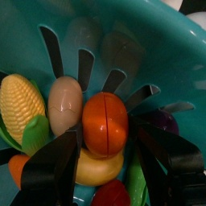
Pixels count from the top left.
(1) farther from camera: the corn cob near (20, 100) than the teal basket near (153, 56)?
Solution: yes
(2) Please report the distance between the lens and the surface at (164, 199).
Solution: 82 millimetres
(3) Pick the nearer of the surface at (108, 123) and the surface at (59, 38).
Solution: the surface at (59, 38)
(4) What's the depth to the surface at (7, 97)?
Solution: 106 millimetres
